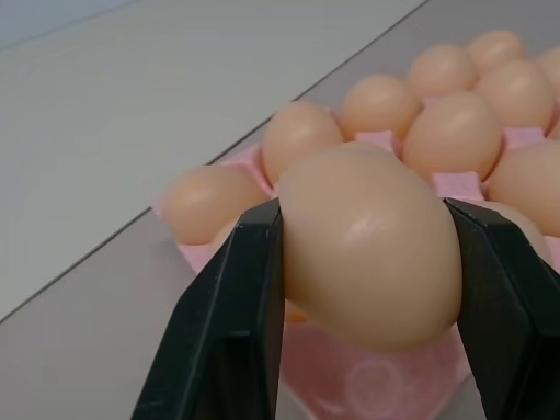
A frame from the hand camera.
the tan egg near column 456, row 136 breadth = 3.9 cm
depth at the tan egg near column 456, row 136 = 17.2 cm
